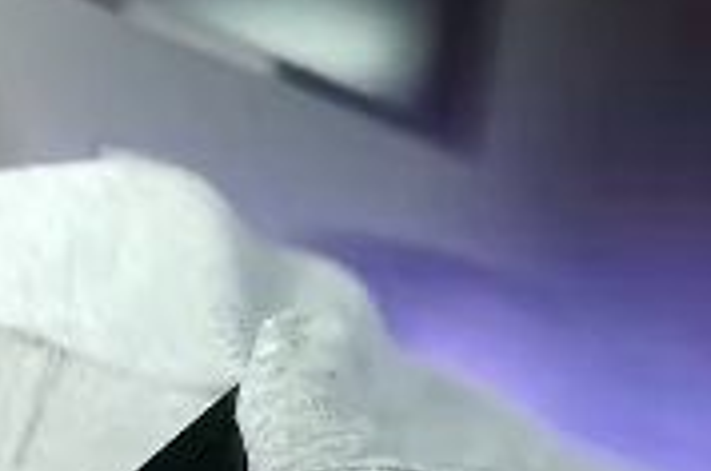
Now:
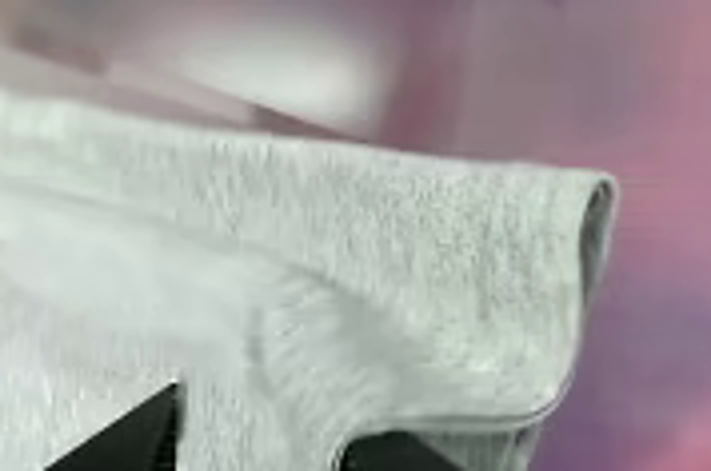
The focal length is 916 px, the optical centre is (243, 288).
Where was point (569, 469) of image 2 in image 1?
out of view
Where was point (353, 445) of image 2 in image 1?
on the gripper
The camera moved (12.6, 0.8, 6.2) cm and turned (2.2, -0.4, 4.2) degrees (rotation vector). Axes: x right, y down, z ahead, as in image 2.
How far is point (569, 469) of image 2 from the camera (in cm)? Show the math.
In image 1: out of view, so can't triangulate
Depth ≈ 16.2 cm
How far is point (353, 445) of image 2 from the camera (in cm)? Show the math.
In image 1: it moves with the camera, so can't triangulate
Depth ≈ 14.2 cm
